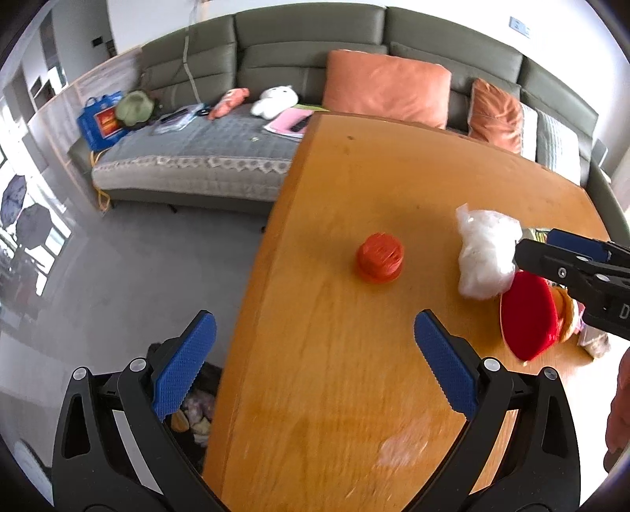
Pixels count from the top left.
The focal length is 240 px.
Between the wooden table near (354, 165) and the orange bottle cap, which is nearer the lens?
The orange bottle cap

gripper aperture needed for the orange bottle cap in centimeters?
Roughly 3.9 cm

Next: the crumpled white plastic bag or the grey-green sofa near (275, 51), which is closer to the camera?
The crumpled white plastic bag

